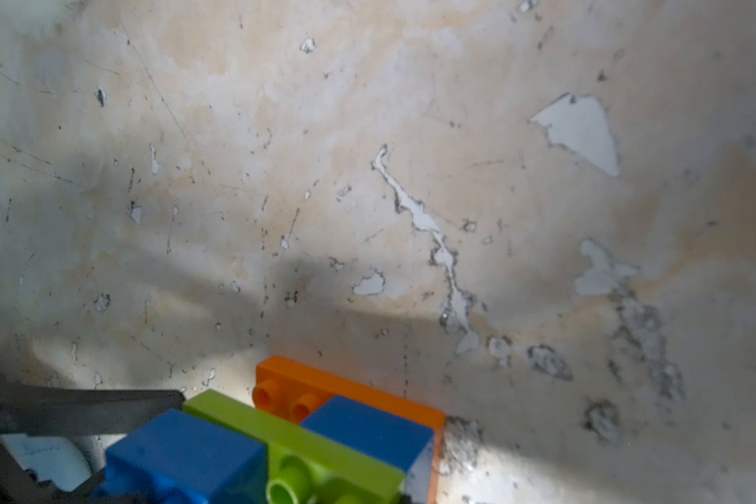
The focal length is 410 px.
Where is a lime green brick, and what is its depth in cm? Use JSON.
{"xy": [319, 472], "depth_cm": 8.6}
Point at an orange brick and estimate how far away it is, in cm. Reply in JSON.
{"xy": [294, 388], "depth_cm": 12.4}
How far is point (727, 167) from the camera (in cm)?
7.5
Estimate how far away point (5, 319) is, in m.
0.234
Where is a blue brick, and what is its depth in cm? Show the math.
Pixel: (391, 439)
Opposite edges: (328, 401), (430, 470)
Size in pixels = sqrt((430 - 328)**2 + (470 - 401)**2) = 123 px
Real size ~ 3.0 cm
Distance = focal length * real size / size in pixels = 410 * 3.0 / 123 = 10.0 cm
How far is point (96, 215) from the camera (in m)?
0.171
